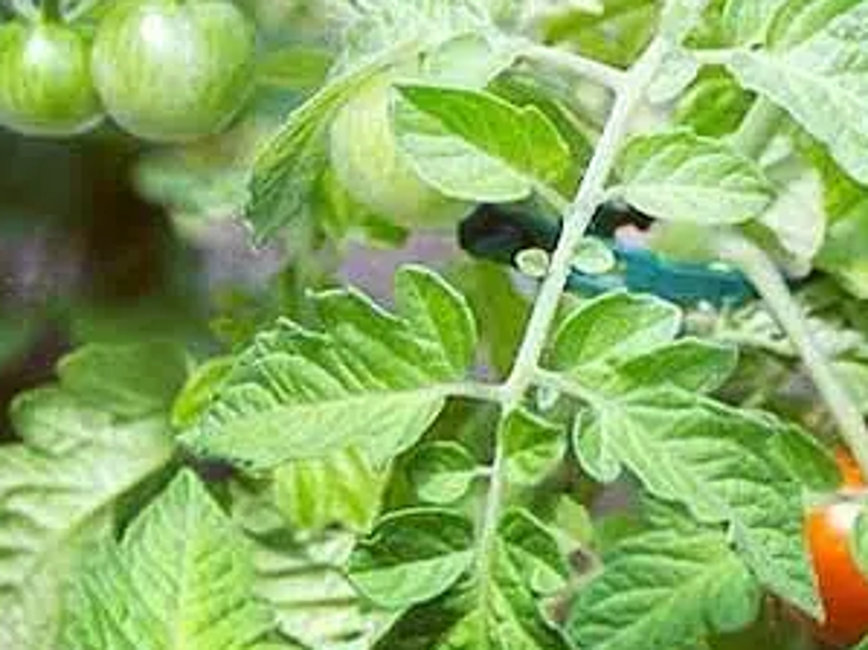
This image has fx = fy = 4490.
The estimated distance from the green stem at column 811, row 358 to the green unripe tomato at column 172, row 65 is 10.6 centimetres.
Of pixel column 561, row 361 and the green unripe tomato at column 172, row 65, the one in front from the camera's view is pixel column 561, row 361.
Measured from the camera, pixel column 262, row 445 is 53.8 centimetres away.
